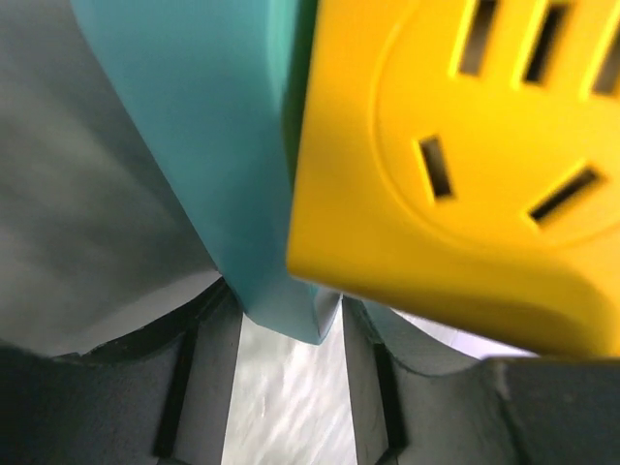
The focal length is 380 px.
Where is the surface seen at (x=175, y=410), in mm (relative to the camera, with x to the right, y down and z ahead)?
(-26, 34, 73)

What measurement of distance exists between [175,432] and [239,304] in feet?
0.208

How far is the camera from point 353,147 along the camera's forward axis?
2.11 inches

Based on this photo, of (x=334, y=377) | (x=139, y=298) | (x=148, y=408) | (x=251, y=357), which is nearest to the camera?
(x=148, y=408)

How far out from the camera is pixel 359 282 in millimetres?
63

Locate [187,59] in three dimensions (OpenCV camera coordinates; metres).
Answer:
(-0.016, -0.024, 0.051)

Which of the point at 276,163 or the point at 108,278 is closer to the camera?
the point at 276,163

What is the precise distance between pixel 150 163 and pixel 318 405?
0.246 meters

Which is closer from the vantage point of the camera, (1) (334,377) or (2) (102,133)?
(2) (102,133)

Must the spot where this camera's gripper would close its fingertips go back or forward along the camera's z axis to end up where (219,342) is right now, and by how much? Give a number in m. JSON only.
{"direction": "back", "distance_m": 0.043}

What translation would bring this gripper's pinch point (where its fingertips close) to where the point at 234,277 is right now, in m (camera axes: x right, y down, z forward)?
(-0.016, -0.005, -0.034)

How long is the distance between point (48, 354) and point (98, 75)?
0.270ft

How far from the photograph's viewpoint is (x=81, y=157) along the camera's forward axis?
3.95 inches

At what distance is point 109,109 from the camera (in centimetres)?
10.1

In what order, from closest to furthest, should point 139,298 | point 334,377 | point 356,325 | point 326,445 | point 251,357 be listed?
point 356,325 → point 139,298 → point 251,357 → point 334,377 → point 326,445

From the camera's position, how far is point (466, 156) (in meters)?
0.048

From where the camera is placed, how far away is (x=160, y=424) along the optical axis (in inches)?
2.64

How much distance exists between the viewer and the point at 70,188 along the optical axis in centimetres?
10.1

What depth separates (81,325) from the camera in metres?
0.118

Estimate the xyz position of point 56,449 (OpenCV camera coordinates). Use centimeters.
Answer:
(-3.0, 2.5, 4.5)

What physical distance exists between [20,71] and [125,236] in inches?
2.02

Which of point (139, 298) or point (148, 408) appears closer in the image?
point (148, 408)

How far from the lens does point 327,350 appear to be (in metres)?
0.272

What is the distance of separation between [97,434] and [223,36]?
5.6 centimetres

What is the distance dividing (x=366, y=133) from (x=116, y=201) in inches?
3.49

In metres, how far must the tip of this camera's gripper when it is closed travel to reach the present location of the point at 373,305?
0.049

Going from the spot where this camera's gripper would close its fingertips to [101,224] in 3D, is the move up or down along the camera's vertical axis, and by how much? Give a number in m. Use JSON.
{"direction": "up", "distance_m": 0.021}
